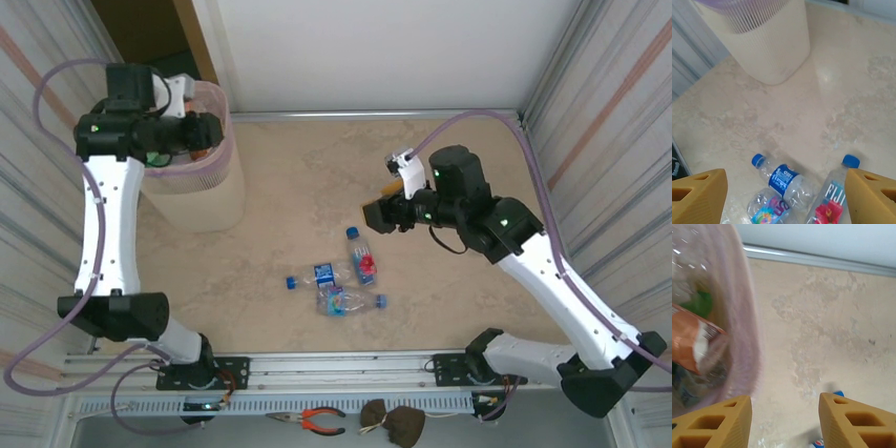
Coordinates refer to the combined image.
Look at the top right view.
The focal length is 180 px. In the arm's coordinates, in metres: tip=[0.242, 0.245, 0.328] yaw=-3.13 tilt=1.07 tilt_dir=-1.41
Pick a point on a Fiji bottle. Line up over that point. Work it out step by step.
Fiji bottle: pixel (832, 203)
Where the gripper would land: (827, 214)
Offset right in the picture ≈ 0.011 m
Offset up in the picture ≈ 0.017 m
Picture right, in the arm's axes = (cos(yaw), sin(yaw)) = (cos(-3.13), sin(-3.13)) = (-1.000, -0.012)
Picture up, in the arm's axes = (-sin(yaw), cos(yaw)) = (0.012, -1.000)
Move = offset right × picture right + offset up × picture up = 0.011 × (-1.000, -0.012) + 0.017 × (0.012, -1.000) = (-0.011, -0.017) m
New position = tip + move = (0.242, 0.245) + (-0.011, -0.017) = (0.231, 0.228) m
Distance to move = √((-0.011)² + (-0.017)²) = 0.02025 m
Lined up to begin with (within 0.02 m)? 0.02025 ≥ 0.02, so no
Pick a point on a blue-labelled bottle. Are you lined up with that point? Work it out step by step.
Blue-labelled bottle: pixel (790, 179)
Where the gripper would land: (827, 214)
Offset right in the picture ≈ -0.062 m
Offset up in the picture ≈ 0.060 m
Picture right, in the arm's axes = (cos(yaw), sin(yaw)) = (cos(-3.13), sin(-3.13)) = (-1.000, -0.012)
Picture up, in the arm's axes = (-sin(yaw), cos(yaw)) = (0.012, -1.000)
Move = offset right × picture right + offset up × picture up = -0.062 × (-1.000, -0.012) + 0.060 × (0.012, -1.000) = (0.063, -0.059) m
New position = tip + move = (0.242, 0.245) + (0.063, -0.059) = (0.305, 0.186) m
Distance to move = √(0.063² + (-0.059)²) = 0.086 m
Lined up (within 0.02 m)? 0.086 ≥ 0.02, so no
